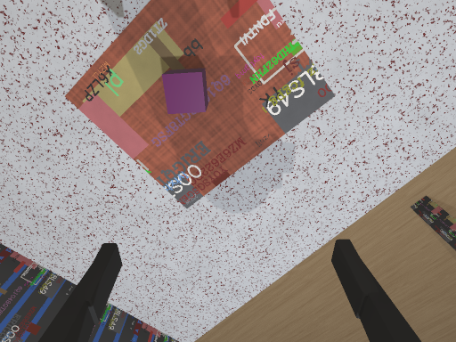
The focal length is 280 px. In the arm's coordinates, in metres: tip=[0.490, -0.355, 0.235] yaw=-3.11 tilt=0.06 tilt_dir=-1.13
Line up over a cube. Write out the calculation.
Cube: at (185, 91)
Where the gripper would land: (229, 104)
Offset right in the image: about -0.057 m
Offset up in the image: about 0.029 m
Image right, in the arm's axes = (cos(yaw), sin(yaw)) = (cos(-3.11), sin(-3.11)) = (-1.000, -0.032)
Image up, in the arm's axes = (-sin(yaw), cos(yaw)) = (0.032, -1.000)
Move = offset right * image right + offset up * image up = -0.057 * (-1.000, -0.032) + 0.029 * (0.032, -1.000) = (0.058, -0.027) m
Goal = tip + move = (0.490, -0.355) + (0.058, -0.027) = (0.548, -0.382) m
Length of the move = sqrt(0.058^2 + (-0.027)^2) = 0.064 m
Lined up to begin with (within 0.02 m)? 0.064 >= 0.02, so no
